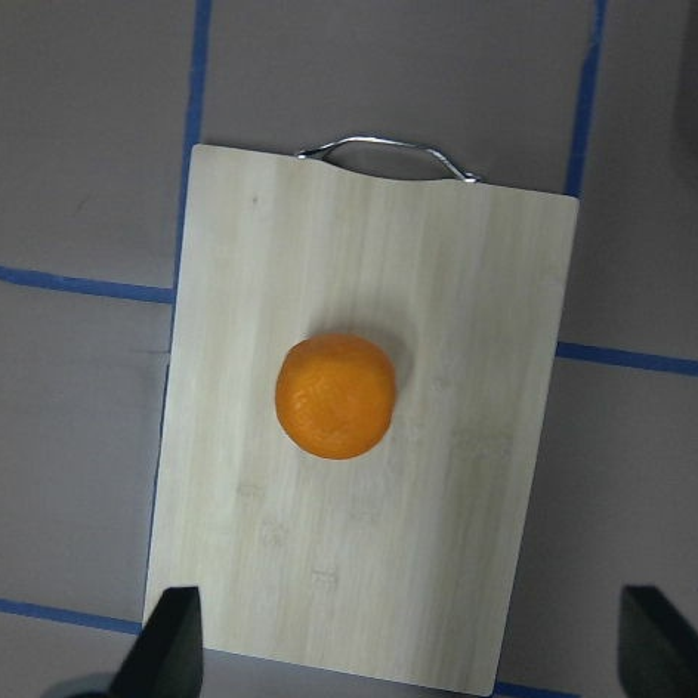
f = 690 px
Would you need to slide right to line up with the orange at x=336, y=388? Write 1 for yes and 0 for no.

0

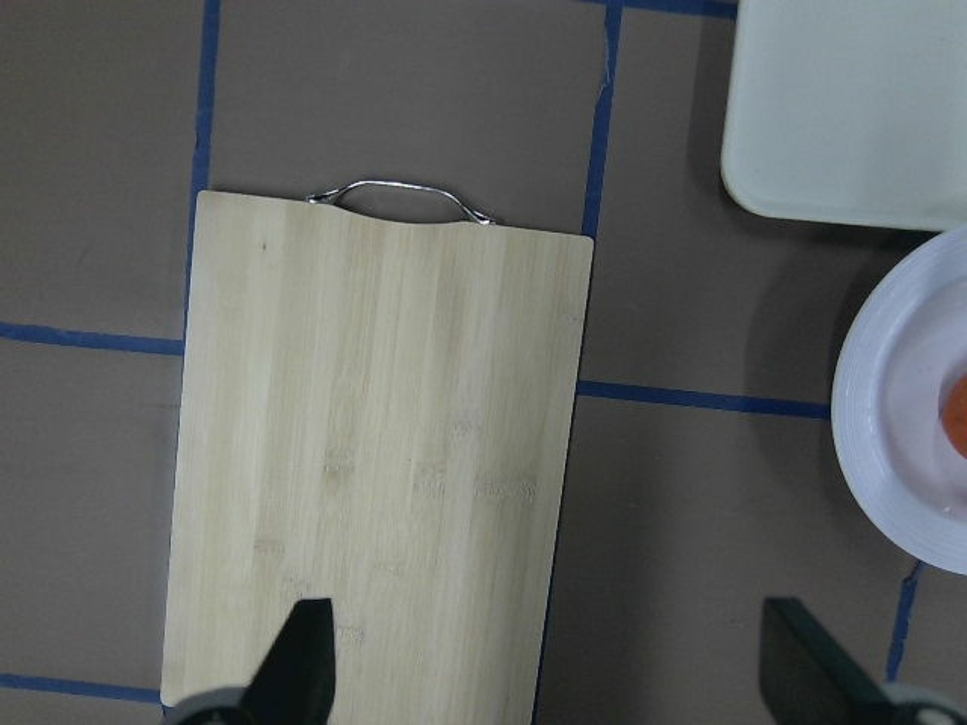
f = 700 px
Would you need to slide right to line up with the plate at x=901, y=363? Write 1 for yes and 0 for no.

1

